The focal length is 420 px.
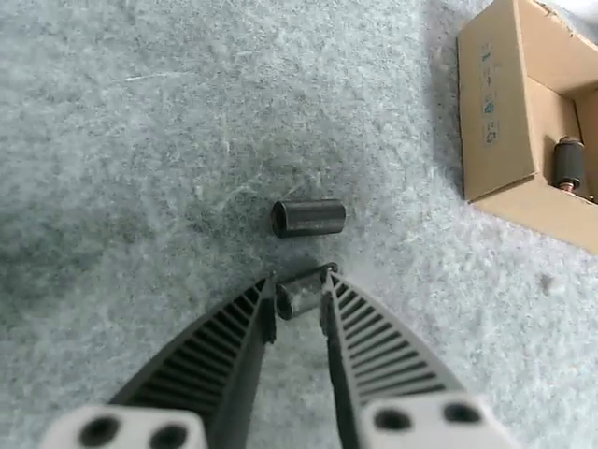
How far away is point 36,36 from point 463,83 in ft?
0.886

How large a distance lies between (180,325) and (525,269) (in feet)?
0.769

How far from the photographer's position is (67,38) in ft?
0.624

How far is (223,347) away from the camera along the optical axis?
0.100 m

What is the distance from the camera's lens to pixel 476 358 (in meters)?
0.245

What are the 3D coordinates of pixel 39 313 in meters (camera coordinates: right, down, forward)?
(-0.095, 0.033, 0.154)

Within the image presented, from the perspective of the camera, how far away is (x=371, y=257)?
0.763 feet

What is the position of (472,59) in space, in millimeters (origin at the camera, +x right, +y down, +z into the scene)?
(127, -121, 312)

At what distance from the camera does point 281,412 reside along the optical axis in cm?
18.4

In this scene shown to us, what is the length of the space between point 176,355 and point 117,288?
8.5 centimetres

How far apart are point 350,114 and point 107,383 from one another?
0.628ft

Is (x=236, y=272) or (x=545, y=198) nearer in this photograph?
(x=236, y=272)

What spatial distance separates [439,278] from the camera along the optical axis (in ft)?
0.822

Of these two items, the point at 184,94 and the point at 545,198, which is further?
the point at 545,198

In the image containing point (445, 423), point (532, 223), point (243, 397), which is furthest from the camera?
point (532, 223)

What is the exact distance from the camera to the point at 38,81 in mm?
179

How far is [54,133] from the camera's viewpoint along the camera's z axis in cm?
17.5

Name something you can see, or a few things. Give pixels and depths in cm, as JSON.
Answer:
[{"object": "cardboard box", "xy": [511, 155], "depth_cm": 25.6}]
